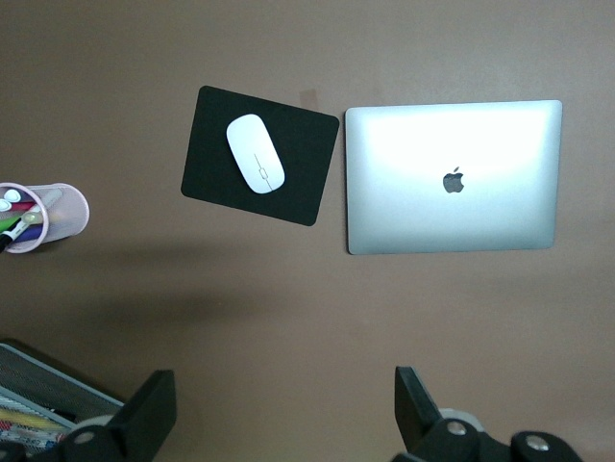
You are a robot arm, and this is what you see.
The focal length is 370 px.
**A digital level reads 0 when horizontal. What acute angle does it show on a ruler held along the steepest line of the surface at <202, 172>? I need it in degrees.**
approx. 0 deg

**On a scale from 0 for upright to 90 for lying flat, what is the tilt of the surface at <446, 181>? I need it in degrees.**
approx. 90 deg

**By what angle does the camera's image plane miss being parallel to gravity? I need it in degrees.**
approx. 81 deg

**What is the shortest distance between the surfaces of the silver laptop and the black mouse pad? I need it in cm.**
approx. 1.2 centimeters

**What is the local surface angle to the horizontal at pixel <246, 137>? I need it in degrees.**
approx. 8 deg

